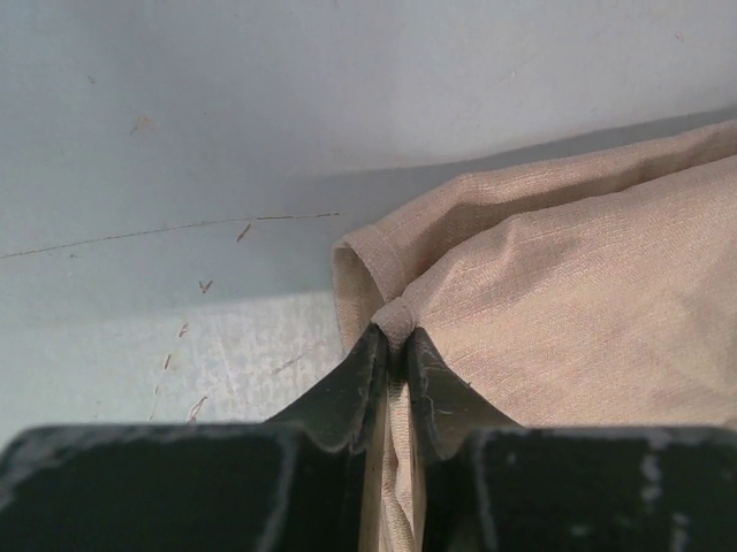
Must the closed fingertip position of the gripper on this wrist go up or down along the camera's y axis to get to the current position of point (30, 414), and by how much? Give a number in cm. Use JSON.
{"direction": "down", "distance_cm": 2.1}

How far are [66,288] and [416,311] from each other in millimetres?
97

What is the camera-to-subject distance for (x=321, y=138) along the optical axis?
142 millimetres

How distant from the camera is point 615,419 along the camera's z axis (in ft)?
0.76

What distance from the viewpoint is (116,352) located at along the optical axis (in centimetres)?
14.7

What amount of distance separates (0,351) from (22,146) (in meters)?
0.06

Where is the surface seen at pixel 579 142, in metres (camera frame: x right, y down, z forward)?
(0.074, -0.047, 0.169)

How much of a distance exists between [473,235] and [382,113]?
51 millimetres

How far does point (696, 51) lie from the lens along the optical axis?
0.17m

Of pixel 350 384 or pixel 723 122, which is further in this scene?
pixel 723 122

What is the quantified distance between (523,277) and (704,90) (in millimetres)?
100

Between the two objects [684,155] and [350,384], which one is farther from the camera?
[684,155]

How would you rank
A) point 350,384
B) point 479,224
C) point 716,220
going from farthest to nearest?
1. point 716,220
2. point 479,224
3. point 350,384

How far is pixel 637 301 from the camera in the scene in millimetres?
203

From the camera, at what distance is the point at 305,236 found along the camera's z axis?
152 mm

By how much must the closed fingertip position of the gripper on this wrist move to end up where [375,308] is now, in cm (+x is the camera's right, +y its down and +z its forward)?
(-0.7, -0.8, 1.3)

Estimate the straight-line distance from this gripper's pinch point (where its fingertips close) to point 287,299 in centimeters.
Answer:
3.7

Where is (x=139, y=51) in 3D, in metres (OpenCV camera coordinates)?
(-0.054, -0.054, 0.122)

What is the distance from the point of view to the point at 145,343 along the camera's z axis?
0.15m

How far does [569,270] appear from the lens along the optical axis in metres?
0.18

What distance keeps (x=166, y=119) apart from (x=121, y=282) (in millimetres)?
46

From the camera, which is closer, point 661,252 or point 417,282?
point 417,282

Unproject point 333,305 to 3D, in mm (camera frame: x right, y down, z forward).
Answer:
(-11, 10, 163)

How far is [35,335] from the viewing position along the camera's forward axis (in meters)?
0.14

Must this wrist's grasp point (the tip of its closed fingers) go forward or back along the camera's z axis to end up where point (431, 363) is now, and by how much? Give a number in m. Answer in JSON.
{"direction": "back", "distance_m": 0.042}

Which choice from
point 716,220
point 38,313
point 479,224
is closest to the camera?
point 38,313
